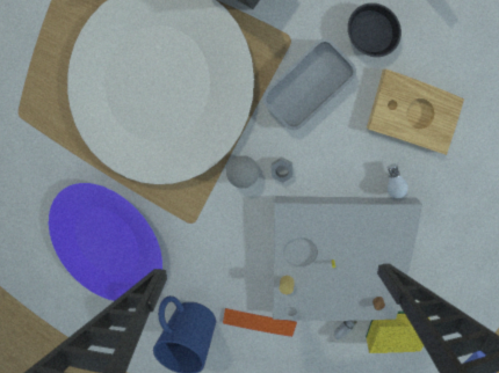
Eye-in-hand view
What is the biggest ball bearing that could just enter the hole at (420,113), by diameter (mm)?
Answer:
37
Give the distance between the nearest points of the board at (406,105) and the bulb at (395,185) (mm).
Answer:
30
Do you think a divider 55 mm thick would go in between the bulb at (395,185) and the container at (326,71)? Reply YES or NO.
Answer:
YES
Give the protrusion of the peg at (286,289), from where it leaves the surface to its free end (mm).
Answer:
18
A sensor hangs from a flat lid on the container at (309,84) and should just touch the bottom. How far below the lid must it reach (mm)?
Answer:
16
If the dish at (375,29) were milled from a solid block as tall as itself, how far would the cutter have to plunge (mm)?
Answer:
15
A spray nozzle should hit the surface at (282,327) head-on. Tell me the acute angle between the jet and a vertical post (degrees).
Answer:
1
